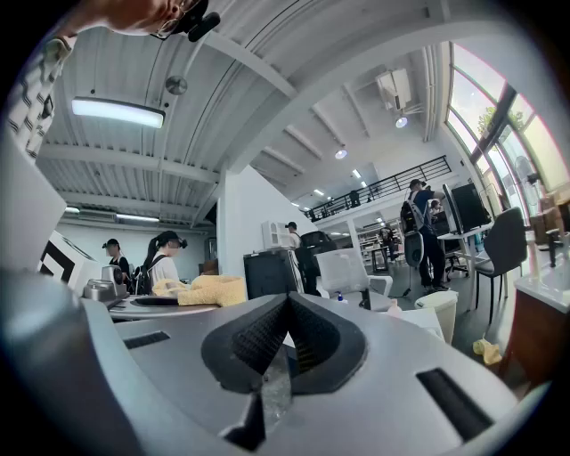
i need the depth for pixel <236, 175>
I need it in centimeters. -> About 204.5 cm.
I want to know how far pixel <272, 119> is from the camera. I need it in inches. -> Roughly 49.4 in.
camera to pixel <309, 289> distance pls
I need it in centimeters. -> Looks like 154.2 cm.
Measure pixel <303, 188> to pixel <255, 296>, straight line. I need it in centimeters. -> That's roughly 643.5 cm.
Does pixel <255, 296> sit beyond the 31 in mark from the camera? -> Yep
